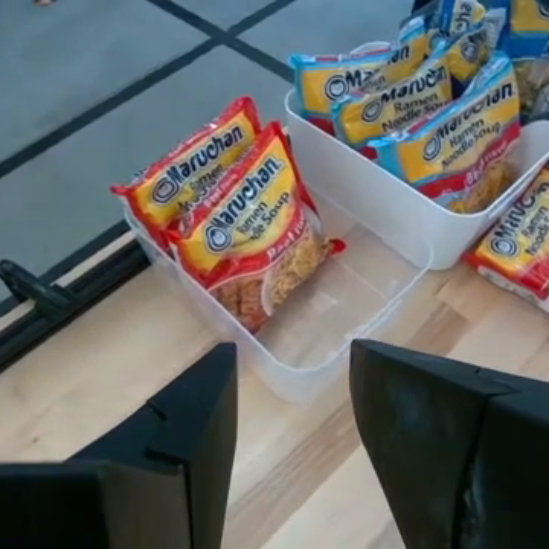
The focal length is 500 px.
The remaining forward travel before the fingers are even with the red Maruchan packet at (x=250, y=244) is 25.1 cm.
Depth aside, aligning with the blue-banded packet at (x=328, y=75) needs a move of 5.6 cm to the right and 7.6 cm up.
The camera's distance to the white bin at (x=397, y=212) comes out to 38.7 cm.
